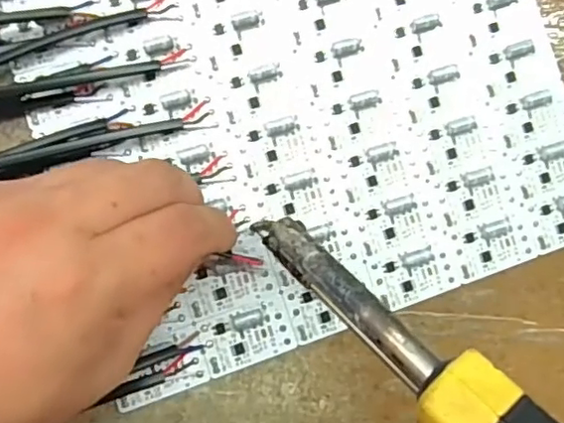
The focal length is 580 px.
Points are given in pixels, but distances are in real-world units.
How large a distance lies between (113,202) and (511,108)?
0.604 ft

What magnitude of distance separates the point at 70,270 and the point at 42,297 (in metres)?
0.010

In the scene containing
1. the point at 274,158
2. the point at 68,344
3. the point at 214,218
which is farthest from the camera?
the point at 274,158

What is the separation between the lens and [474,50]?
266 millimetres

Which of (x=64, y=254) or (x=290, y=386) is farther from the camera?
(x=290, y=386)

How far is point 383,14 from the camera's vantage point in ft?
0.867

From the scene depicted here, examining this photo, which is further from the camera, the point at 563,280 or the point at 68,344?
the point at 563,280

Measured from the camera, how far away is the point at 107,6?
0.867 ft

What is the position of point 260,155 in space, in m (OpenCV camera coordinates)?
(-0.009, -0.027, 0.268)

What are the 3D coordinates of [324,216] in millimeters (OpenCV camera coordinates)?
(20, 1, 269)

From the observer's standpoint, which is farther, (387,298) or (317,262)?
(387,298)

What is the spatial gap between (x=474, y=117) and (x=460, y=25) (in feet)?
0.149

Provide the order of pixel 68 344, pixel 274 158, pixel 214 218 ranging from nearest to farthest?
1. pixel 68 344
2. pixel 214 218
3. pixel 274 158

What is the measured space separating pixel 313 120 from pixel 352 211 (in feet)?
0.152

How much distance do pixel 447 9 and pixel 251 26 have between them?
0.308 ft

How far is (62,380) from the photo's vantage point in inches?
7.72

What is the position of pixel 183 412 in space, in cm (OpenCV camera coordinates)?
(-4.1, 8.6, 27.3)

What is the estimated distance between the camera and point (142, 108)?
0.266m

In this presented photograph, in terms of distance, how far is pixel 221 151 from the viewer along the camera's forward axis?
26.8 centimetres

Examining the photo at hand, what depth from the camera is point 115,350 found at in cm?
21.2

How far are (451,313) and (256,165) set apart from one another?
11.5 centimetres

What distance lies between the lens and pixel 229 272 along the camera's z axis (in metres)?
0.269

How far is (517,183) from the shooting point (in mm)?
269
